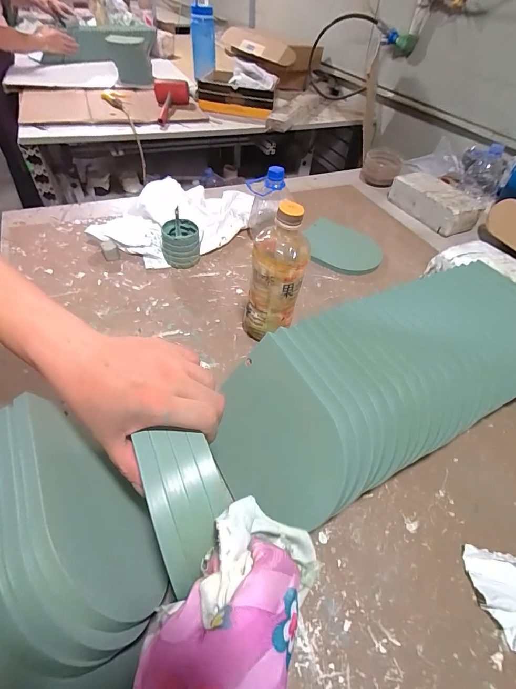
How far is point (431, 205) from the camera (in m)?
0.755
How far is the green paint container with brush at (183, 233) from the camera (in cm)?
59.0
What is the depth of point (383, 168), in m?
0.873
